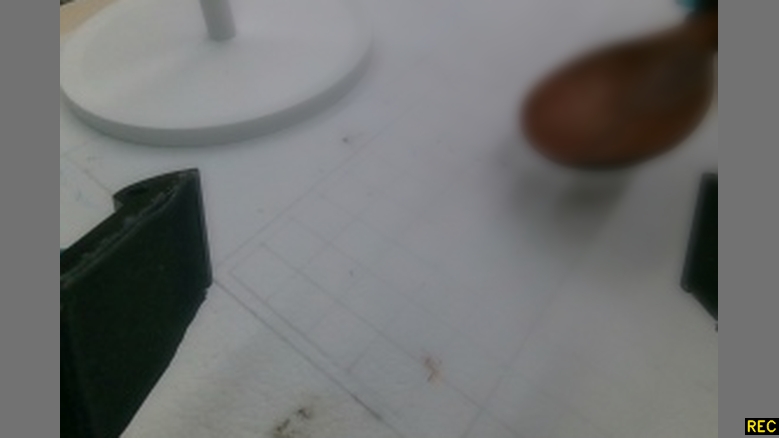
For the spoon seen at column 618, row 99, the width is 3.4 in.
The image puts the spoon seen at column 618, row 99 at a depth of 9.1 in.
